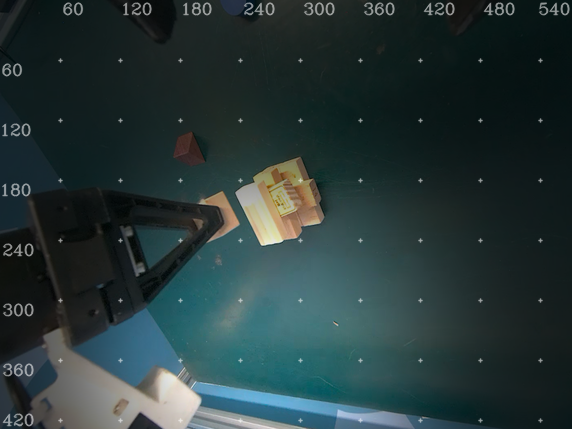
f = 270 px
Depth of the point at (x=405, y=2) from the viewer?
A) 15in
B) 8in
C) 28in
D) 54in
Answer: B)
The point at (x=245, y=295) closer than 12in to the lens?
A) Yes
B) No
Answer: B)
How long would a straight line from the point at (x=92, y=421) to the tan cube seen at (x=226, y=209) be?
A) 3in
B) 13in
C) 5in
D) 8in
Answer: C)
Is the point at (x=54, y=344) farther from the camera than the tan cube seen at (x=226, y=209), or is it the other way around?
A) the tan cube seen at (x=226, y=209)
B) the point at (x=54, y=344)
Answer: A)
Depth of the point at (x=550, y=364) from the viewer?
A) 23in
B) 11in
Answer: B)
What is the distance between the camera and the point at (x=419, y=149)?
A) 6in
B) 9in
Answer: B)
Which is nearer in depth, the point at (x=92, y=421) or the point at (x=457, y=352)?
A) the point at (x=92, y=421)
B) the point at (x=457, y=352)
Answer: A)
